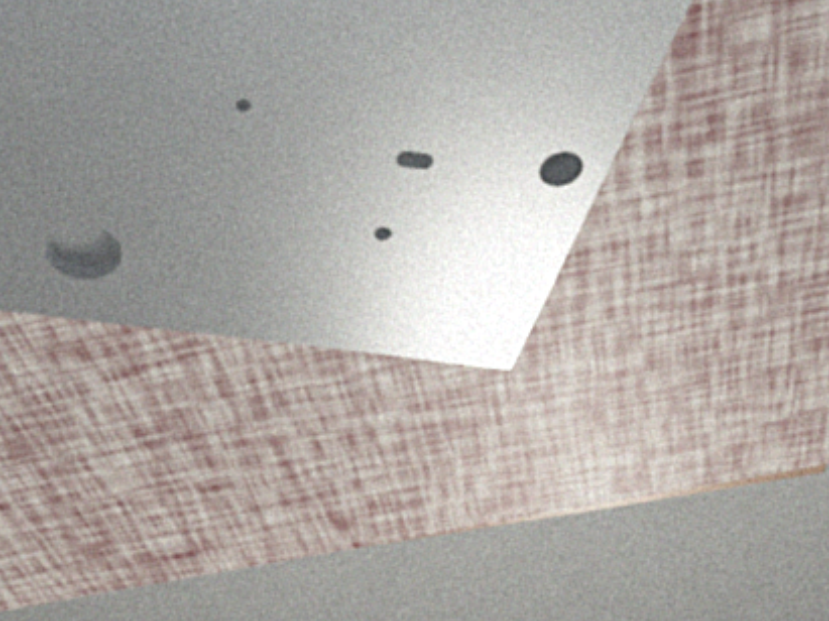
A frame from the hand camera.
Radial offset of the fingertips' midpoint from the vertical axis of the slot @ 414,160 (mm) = 111 mm
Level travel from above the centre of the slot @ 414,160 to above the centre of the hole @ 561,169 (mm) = 43 mm
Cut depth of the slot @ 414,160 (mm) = 4 mm
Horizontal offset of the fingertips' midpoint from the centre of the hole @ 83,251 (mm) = 140 mm
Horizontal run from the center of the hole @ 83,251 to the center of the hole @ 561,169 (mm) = 142 mm
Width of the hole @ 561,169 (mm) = 13 mm
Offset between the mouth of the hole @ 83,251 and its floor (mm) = 6 mm
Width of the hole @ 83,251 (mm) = 23 mm
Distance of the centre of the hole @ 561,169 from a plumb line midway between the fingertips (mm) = 138 mm
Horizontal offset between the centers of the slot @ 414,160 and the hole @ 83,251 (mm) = 102 mm
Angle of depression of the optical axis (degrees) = 44°
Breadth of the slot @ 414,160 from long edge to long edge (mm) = 6 mm
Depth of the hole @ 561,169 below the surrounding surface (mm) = 11 mm
